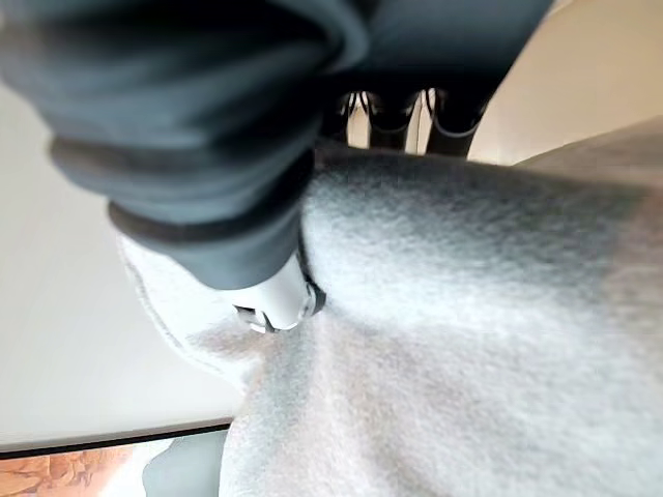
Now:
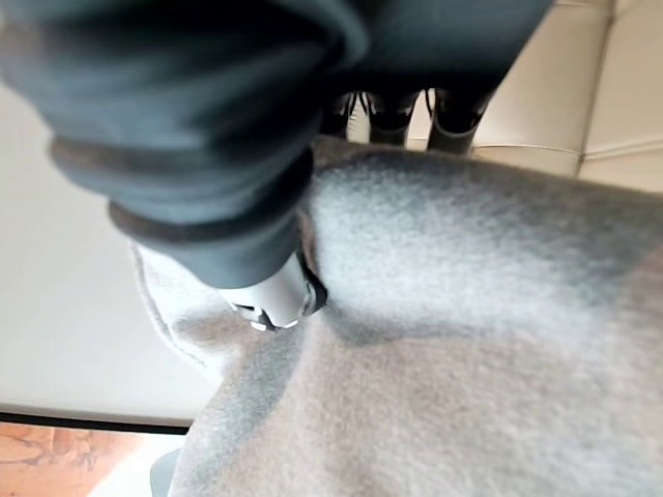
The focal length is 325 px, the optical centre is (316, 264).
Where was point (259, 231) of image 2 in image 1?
on the gripper
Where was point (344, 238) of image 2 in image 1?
moved
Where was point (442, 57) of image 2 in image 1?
on the gripper
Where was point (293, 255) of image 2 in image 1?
on the gripper
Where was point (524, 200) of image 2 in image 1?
moved
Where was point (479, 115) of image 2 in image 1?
on the gripper
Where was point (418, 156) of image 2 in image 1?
on the gripper
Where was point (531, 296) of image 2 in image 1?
moved
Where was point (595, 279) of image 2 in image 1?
moved
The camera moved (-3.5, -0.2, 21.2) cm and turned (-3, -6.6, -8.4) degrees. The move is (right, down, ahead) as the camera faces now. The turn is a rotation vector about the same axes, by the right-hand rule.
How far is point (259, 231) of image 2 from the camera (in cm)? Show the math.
In image 1: it moves with the camera, so can't triangulate
Depth ≈ 7.2 cm
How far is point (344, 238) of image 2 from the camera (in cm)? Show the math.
In image 1: it moved, so can't triangulate
Depth ≈ 10.1 cm
